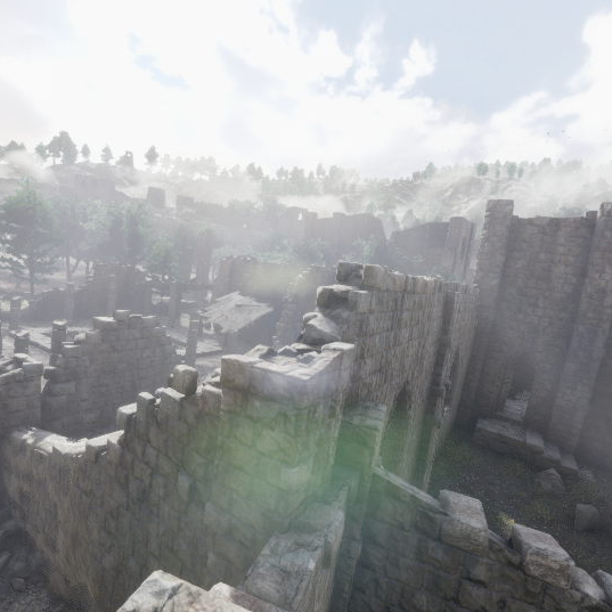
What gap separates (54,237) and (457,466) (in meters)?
39.1

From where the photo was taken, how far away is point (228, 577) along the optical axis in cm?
496

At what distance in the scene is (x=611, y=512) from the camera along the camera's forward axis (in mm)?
15244

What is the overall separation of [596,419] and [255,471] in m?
21.4

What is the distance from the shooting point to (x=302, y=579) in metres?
3.77

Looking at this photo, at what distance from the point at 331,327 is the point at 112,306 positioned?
29651mm

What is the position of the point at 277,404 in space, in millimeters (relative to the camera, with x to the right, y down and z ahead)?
(-358, 1209, 4405)

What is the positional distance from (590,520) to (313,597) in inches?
591

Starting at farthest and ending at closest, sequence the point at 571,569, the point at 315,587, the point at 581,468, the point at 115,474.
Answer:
the point at 581,468
the point at 115,474
the point at 571,569
the point at 315,587

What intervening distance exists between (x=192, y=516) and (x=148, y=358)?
9.56 metres

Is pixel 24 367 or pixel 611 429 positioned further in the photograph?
pixel 611 429

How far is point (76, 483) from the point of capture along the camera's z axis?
7855 mm

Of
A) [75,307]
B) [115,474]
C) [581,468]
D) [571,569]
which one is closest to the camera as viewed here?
[571,569]

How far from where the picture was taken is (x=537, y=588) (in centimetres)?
558

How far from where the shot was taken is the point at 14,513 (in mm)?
9401

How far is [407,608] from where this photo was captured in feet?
20.2

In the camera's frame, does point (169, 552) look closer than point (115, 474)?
Yes

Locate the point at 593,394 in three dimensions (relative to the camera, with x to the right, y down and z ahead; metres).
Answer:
(14.55, 4.58, 19.15)

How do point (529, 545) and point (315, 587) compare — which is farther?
point (529, 545)

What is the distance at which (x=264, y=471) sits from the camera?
454 cm

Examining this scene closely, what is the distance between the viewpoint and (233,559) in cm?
490

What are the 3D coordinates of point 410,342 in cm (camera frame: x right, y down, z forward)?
(269, 97, 956)

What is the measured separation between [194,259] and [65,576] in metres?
61.6
